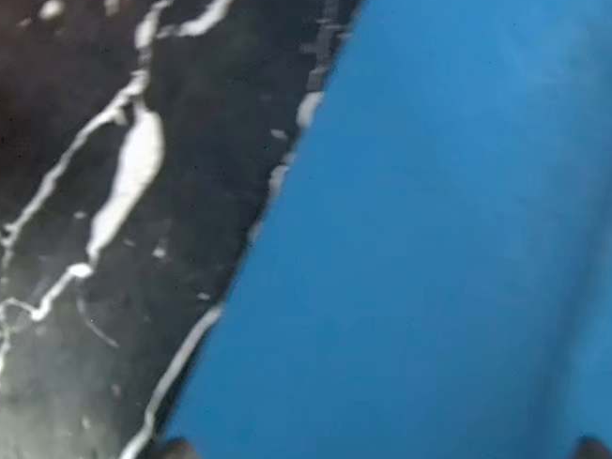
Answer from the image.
range to the blue shoebox located at (577, 53) (inches) = 4.6
straight-line distance the surface at (101, 257) to the blue shoebox located at (577, 53) (inches) = 4.0
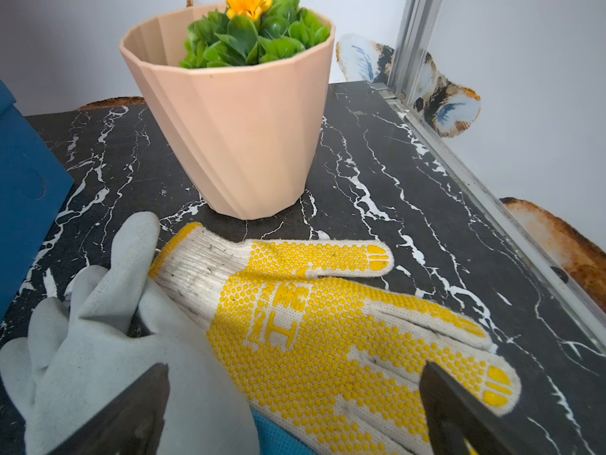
range to the surface at (36, 373) (inches) = 5.2
straight-line distance the grey glove located at (107, 354) to the surface at (101, 417) (inches) = 2.9
